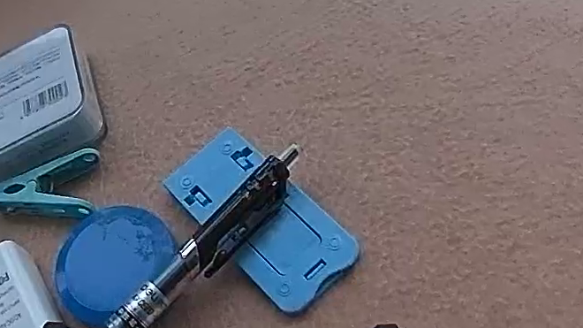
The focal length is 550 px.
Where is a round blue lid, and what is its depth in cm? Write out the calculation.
Pixel: (110, 263)
Edge pixels: (59, 303), (156, 214)
Size in pixels = sqrt((156 - 59)**2 + (303 - 214)**2) = 132 px
Real size ~ 5.0 cm
Distance from the camera = focal length * real size / size in pixels = 550 * 5.0 / 132 = 20.8 cm
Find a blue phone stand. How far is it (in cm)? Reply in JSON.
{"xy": [278, 250], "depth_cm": 19.4}
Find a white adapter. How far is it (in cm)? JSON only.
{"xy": [4, 308], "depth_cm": 19.1}
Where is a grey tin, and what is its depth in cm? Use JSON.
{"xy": [31, 109], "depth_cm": 23.8}
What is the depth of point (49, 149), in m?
0.237
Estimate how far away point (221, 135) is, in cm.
22.3
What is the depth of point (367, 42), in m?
0.239
